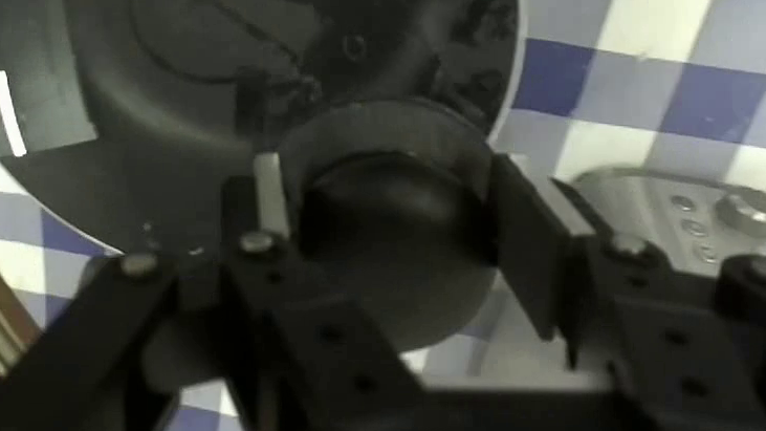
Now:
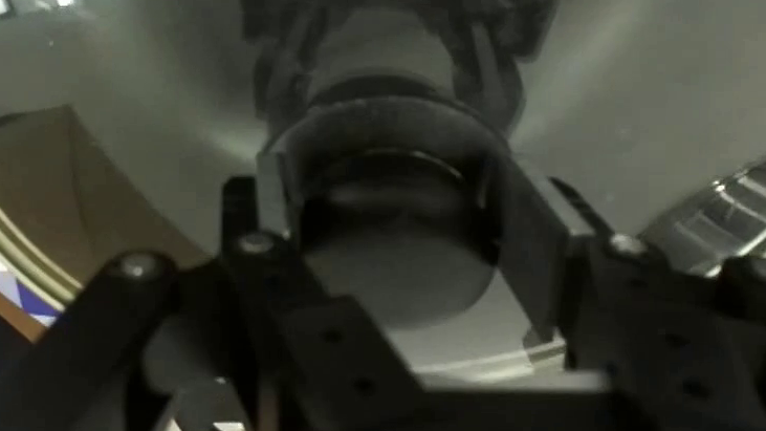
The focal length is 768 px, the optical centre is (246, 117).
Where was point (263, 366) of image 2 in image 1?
on the gripper
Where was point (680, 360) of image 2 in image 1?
on the gripper
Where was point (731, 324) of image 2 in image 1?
on the gripper
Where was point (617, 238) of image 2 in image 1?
on the gripper
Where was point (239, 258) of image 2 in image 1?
on the gripper
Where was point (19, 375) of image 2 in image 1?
on the gripper
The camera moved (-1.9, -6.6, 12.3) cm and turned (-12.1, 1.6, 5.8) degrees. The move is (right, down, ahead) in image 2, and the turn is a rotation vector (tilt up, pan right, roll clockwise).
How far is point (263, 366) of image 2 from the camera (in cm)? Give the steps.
Same point in image 1: it moves with the camera, so can't triangulate
Depth ≈ 10.2 cm
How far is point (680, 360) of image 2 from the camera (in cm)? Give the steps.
Same point in image 1: it moves with the camera, so can't triangulate
Depth ≈ 9.3 cm
